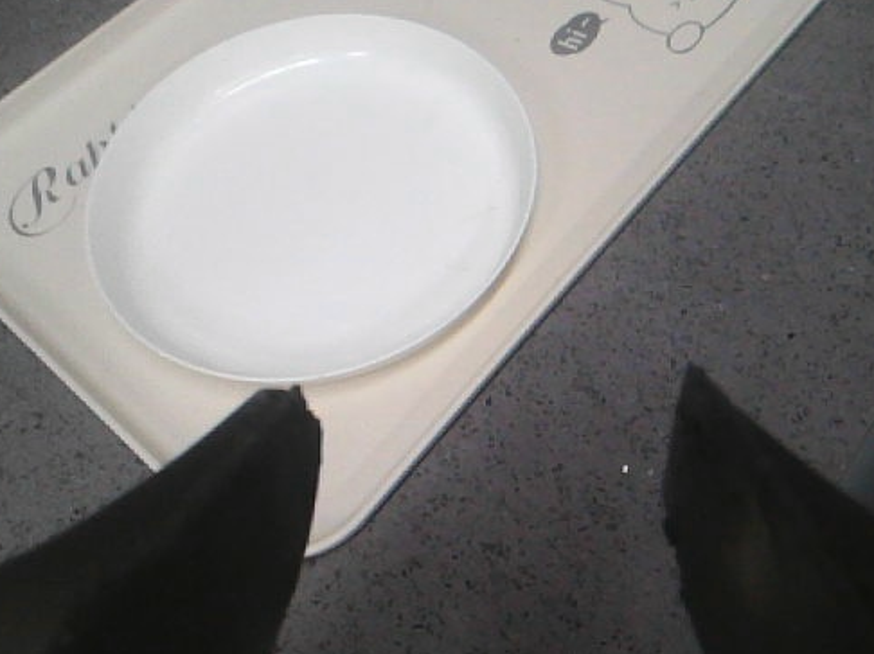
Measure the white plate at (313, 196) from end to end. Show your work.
True span ≈ 18.1 cm
Opposite edges: (90, 198), (533, 198)
Span in pixels = 533 − 90 = 443 px
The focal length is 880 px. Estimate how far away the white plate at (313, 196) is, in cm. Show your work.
Depth = focal length × true span / span in pixels = 880 × 18.1 / 443 = 36.0 cm
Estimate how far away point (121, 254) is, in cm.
35.9
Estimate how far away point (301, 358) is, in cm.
33.4
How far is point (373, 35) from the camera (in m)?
0.411
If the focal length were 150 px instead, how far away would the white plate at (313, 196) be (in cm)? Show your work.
Depth = focal length × true span / span in pixels = 150 × 18.1 / 443 = 6.1 cm
